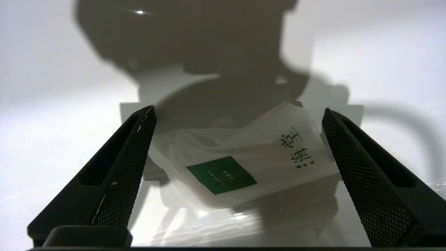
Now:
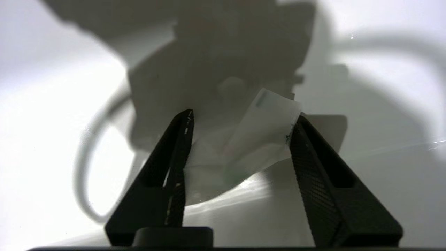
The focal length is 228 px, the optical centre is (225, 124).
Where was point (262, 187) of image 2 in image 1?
[250, 222]
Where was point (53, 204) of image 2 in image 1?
hidden
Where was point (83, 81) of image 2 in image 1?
[86, 121]
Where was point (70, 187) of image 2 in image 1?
hidden
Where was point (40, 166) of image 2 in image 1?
[38, 194]
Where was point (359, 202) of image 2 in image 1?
on the gripper
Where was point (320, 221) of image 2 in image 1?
on the gripper
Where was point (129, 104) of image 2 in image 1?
hidden
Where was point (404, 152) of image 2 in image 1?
hidden
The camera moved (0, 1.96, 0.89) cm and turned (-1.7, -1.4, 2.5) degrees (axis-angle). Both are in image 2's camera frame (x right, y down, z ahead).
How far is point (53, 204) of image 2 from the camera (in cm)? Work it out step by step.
Match in image 1: hidden, so can't triangulate
Estimated depth ≈ 15.4 cm
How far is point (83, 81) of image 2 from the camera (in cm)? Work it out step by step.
Match in image 1: (86, 121)
Lens distortion: small
With the camera's turn undone = (86, 121) rotated by (1.7, 1.4, -2.5) degrees = (93, 120)
Shift in y = 120 − 81 = 39 px
Pixels from centre = 120 − 124 = -4 px
Depth = (focal length × move down − pixels from centre × move ahead) ÷ shift = (228 × 1.96 − (-4) × 0.89) ÷ 39 = (446.88 − (-3.56)) ÷ 39 = 450.44 ÷ 39 = 11.5 cm
